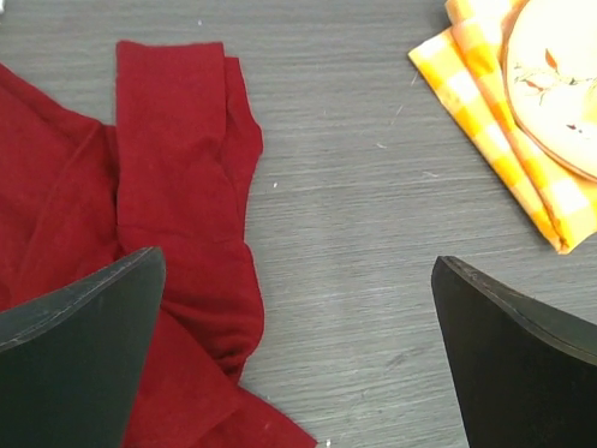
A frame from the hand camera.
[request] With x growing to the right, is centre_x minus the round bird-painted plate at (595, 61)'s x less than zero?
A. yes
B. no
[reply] A
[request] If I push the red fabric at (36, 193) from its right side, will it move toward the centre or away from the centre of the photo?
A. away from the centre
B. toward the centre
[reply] A
